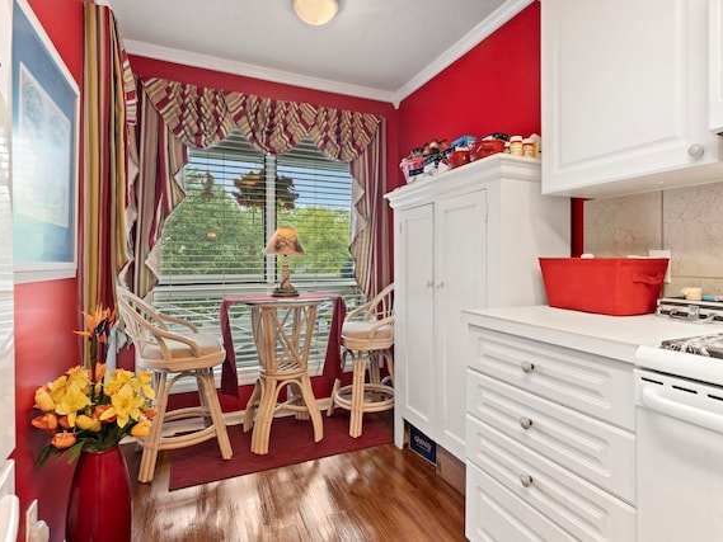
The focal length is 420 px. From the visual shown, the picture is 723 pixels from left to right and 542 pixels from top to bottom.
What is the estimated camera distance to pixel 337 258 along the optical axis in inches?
132

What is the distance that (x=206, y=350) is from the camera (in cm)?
239

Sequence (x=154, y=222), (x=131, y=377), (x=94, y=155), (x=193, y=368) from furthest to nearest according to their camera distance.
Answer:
(x=154, y=222)
(x=193, y=368)
(x=94, y=155)
(x=131, y=377)

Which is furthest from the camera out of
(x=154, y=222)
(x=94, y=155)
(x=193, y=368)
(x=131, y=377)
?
(x=154, y=222)

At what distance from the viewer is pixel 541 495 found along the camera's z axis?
4.09 feet

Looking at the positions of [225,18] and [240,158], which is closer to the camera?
[225,18]

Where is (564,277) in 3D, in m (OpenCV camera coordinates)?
(0.81, 0.03, 1.63)

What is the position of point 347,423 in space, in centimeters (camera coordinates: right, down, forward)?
(-10, 107, 295)

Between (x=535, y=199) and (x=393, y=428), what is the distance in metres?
1.81

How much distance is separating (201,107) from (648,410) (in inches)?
118

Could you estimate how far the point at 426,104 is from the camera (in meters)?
3.16

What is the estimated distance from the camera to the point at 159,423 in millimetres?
2308

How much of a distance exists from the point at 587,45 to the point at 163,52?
103 inches

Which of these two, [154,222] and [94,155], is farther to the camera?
[154,222]

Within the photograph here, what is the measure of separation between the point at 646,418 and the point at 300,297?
1989mm

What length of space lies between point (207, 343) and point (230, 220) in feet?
3.29

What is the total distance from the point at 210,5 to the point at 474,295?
83.5 inches

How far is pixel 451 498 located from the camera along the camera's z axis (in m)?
1.98

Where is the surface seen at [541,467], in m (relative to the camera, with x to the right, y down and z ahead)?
(0.55, 0.60, 1.24)

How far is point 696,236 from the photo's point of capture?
143 centimetres

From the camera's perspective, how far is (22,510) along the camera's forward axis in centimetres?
112

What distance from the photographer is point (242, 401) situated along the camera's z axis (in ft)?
10.2
